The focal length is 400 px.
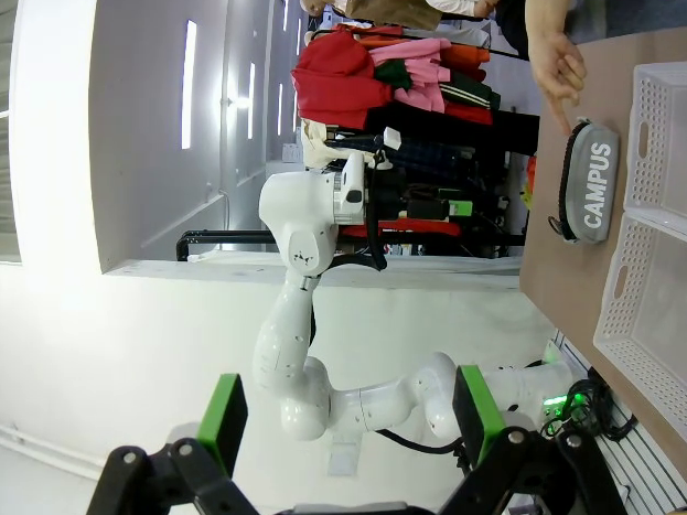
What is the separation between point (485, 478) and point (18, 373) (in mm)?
3067

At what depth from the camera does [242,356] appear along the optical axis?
6.446 feet

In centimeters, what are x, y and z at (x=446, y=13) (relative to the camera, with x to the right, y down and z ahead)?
(73.2, -175.4, 244.0)

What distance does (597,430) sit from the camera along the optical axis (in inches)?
27.98

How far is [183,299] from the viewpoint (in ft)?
6.17

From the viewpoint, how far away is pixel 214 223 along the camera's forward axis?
382.0 cm

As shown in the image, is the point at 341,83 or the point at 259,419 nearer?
the point at 341,83

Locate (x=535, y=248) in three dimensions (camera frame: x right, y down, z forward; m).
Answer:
(0.459, -0.023, 0.884)

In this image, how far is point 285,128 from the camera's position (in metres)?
6.43

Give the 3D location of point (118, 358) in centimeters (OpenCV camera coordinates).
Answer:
(-128.3, 57.2, 198.1)

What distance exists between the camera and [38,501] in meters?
1.77

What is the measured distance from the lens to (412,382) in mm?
874

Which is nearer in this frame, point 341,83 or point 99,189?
point 341,83

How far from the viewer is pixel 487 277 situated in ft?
6.78

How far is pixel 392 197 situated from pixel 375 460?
2062 millimetres

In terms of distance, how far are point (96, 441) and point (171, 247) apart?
153.0cm

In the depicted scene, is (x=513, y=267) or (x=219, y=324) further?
(x=513, y=267)

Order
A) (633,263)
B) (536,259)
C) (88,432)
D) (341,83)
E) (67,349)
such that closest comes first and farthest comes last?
1. (633,263)
2. (536,259)
3. (341,83)
4. (67,349)
5. (88,432)

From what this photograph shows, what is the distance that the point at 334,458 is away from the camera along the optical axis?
217.2cm

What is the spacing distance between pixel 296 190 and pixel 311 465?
2.10 meters

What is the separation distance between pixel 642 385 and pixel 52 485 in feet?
10.64

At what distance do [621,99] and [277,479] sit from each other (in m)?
2.55

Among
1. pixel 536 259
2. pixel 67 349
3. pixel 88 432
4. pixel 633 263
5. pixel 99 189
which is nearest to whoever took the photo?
pixel 633 263
